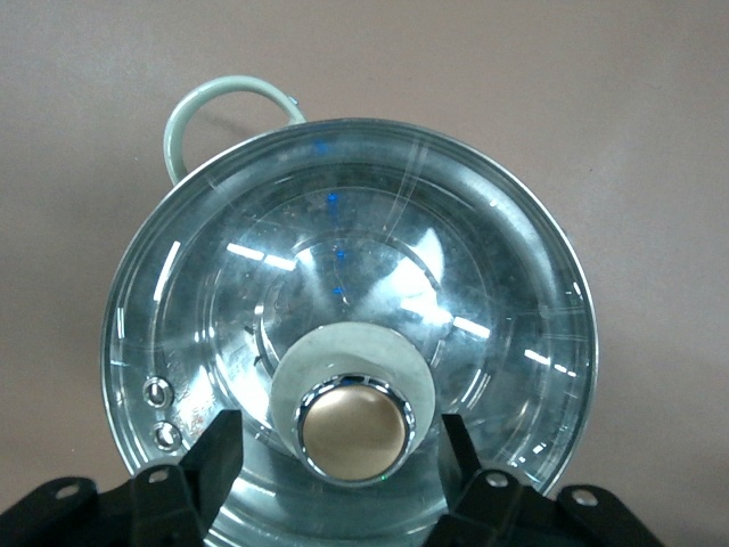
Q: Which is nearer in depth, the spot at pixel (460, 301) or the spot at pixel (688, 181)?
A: The spot at pixel (460, 301)
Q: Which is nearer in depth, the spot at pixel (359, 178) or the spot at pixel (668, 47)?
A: The spot at pixel (359, 178)
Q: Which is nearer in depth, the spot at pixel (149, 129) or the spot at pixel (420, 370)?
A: The spot at pixel (420, 370)
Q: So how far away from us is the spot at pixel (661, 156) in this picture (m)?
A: Roughly 0.342 metres
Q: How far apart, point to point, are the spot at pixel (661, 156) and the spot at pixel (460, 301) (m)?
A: Roughly 0.212 metres
